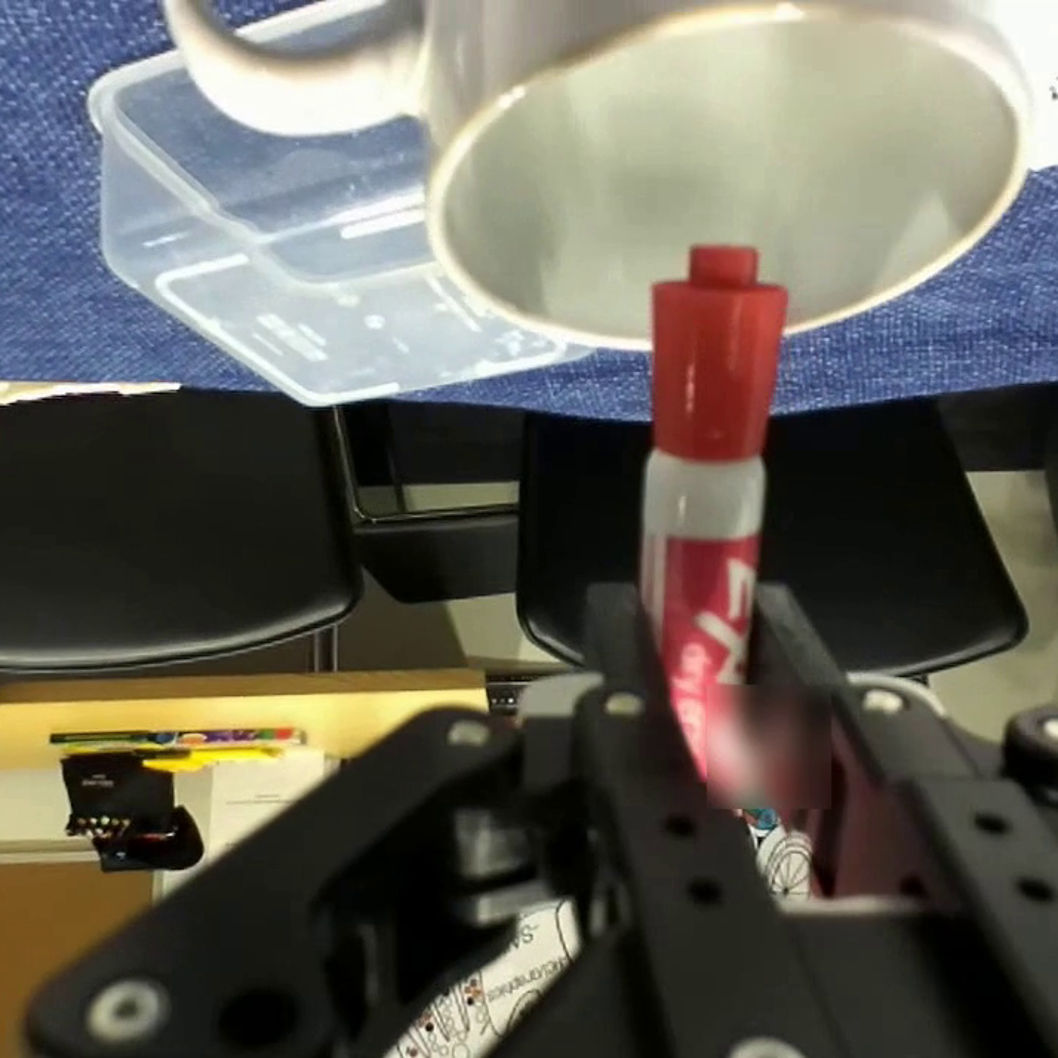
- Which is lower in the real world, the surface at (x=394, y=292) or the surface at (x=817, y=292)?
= surface at (x=394, y=292)
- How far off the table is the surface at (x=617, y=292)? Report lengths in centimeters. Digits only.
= 11.9
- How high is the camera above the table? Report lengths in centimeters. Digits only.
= 21.5
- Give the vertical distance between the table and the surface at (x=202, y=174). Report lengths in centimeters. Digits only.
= 3.8
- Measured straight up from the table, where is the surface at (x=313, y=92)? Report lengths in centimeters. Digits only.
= 10.9
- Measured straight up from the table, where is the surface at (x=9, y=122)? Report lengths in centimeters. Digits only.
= 0.0
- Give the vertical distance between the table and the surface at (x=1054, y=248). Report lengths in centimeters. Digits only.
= 0.0
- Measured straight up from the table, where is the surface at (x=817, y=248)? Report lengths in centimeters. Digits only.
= 11.6
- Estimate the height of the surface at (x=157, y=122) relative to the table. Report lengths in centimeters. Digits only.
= 1.9
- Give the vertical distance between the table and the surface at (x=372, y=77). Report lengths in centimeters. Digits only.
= 10.7
